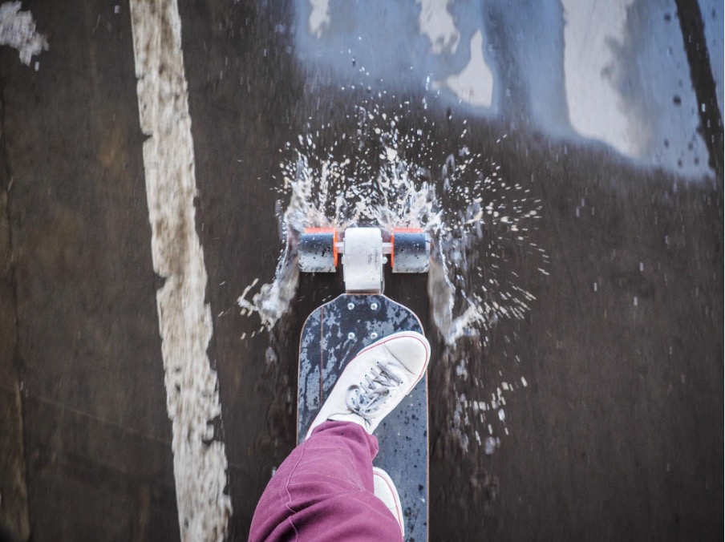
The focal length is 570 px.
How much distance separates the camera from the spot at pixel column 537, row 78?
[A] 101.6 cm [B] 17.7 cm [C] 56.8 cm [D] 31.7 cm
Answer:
A
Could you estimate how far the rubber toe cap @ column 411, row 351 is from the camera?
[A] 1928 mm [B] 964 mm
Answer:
B
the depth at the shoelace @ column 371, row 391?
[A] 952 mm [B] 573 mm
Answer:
A
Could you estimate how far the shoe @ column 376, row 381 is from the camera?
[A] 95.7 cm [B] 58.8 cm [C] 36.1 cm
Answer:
A
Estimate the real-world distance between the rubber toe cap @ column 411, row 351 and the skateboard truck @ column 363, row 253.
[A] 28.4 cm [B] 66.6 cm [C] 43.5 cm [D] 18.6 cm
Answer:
D
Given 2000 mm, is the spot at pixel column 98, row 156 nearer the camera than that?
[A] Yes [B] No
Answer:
A
